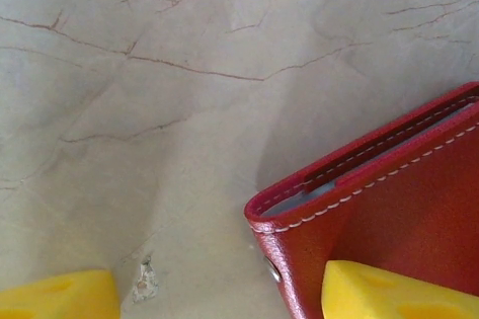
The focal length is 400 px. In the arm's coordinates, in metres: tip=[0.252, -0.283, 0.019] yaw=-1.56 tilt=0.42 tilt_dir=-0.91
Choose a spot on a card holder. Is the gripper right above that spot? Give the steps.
Card holder: pixel (433, 202)
Where the gripper would land: (207, 270)
Error right in the image: about 0.048 m
Error up in the image: about 0.018 m
Image right, in the arm's axes = (cos(yaw), sin(yaw)) = (cos(-1.56), sin(-1.56)) = (0.011, -1.000)
Image up, in the arm's axes = (-sin(yaw), cos(yaw)) = (1.000, 0.011)
Move = error right * image right + error up * image up = 0.048 * (0.011, -1.000) + 0.018 * (1.000, 0.011) = (0.019, -0.048) m
Target = tip + move = (0.252, -0.283) + (0.019, -0.048) = (0.271, -0.331) m
Length of the move = sqrt(0.019^2 + (-0.048)^2) = 0.052 m
Lined up (within 0.02 m)? 0.052 >= 0.02, so no
